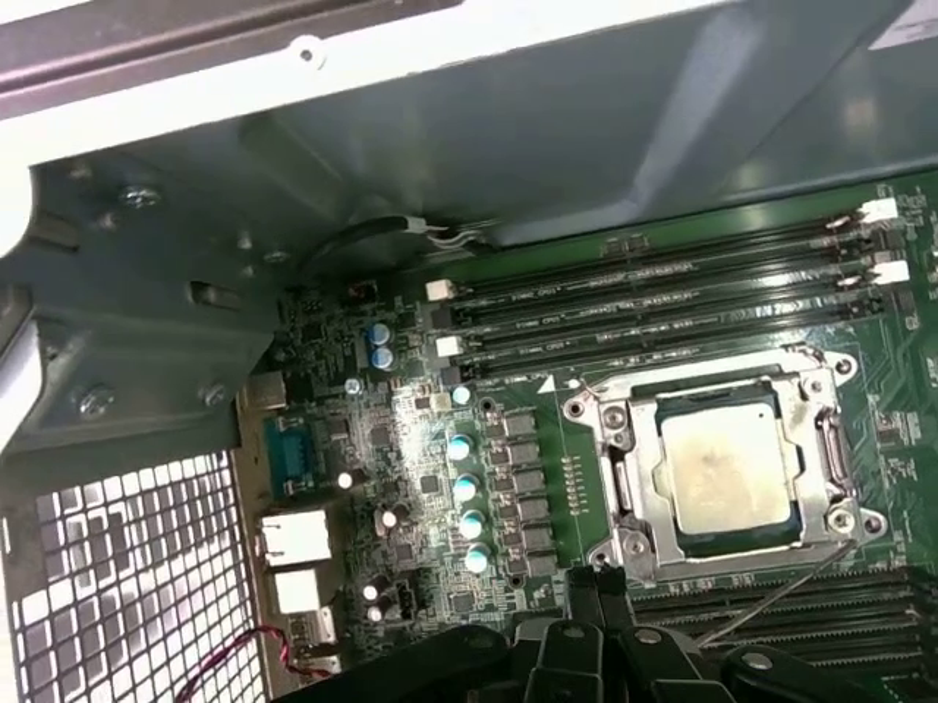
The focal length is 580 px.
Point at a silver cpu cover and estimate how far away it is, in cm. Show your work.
Location: (721, 447)
Endpoints: (604, 486), (844, 447)
Size in the image = sqrt((844 - 604)^2 + (486 - 447)^2) = 243 px
True size: about 8.2 cm
Distance from the camera = focal length * true size / size in the image = 580 * 8.2 / 243 = 19.6 cm
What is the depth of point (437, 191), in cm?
16.1
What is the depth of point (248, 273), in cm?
16.5
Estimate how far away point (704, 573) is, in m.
0.206
